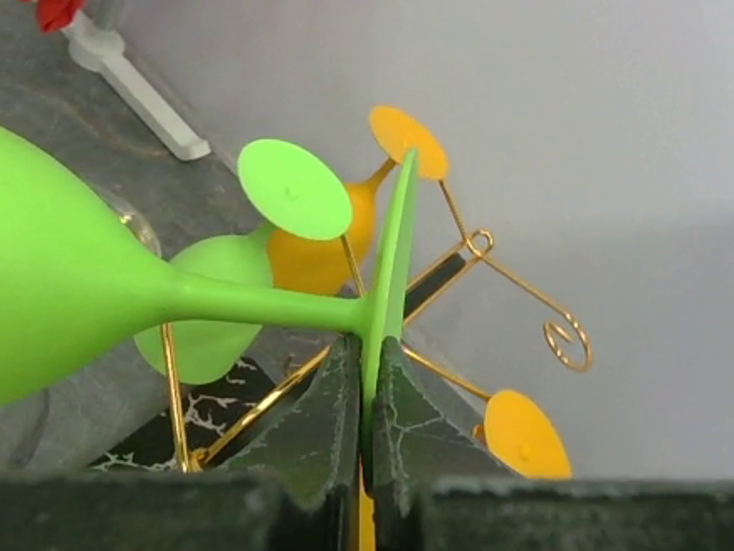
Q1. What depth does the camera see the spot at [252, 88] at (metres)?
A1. Looks like 0.747 metres.

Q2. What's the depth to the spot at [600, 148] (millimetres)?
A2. It's about 614 millimetres away.

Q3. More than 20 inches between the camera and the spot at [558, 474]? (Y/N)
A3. N

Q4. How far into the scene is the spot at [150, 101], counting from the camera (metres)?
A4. 0.764 metres from the camera.

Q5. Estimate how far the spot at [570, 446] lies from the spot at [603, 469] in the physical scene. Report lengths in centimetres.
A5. Best guess: 5.1 centimetres.

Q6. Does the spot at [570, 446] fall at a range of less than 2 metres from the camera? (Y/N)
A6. Y

